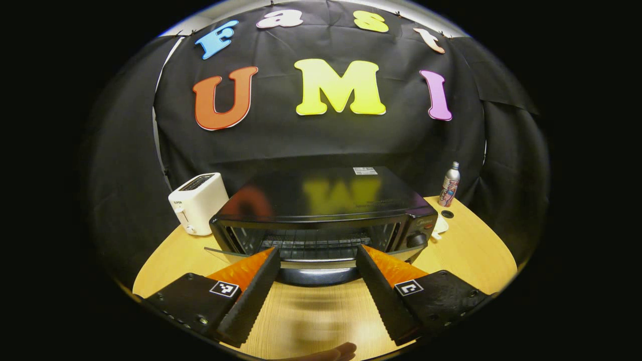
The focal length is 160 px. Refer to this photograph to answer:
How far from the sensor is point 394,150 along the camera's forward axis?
0.547 metres

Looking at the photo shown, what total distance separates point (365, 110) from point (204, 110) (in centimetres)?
62.4

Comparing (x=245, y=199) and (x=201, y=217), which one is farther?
(x=201, y=217)

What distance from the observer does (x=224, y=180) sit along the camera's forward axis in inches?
22.30

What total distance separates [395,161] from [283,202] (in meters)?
0.508

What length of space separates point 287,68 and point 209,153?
477 millimetres

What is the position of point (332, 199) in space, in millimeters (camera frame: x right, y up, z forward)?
(19, -25, 220)

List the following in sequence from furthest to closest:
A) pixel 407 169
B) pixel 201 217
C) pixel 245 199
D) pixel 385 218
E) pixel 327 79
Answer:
1. pixel 407 169
2. pixel 327 79
3. pixel 201 217
4. pixel 245 199
5. pixel 385 218

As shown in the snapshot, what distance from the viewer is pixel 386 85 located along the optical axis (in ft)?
1.497

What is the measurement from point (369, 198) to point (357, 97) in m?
0.456

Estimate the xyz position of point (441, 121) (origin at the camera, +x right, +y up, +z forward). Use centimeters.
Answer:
(52.6, 30.6, 48.7)

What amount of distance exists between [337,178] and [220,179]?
387mm

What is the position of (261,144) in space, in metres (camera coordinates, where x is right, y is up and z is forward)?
(-0.201, 0.157, 0.525)

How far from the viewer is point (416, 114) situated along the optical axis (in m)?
0.489

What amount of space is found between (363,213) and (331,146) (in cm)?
40.4

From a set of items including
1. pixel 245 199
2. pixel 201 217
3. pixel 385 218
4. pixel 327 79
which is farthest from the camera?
pixel 327 79

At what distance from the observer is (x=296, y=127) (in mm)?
511

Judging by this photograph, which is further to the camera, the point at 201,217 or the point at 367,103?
the point at 367,103

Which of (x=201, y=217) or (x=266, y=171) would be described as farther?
(x=266, y=171)

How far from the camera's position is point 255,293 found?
72 mm

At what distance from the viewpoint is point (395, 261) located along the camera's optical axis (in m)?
0.104

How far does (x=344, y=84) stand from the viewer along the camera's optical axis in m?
0.457

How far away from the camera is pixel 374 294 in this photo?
82 mm
